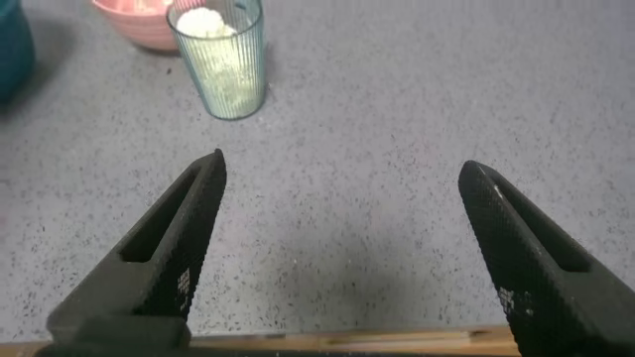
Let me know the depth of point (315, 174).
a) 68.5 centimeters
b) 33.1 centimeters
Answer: b
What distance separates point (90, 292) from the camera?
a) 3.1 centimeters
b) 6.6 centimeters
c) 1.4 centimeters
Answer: b
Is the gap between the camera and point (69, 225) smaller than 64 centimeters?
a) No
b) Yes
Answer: b
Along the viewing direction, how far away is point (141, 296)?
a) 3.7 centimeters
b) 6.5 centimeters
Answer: b
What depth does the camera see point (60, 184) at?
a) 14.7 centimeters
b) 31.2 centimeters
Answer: b
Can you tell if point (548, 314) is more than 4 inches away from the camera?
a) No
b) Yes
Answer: a
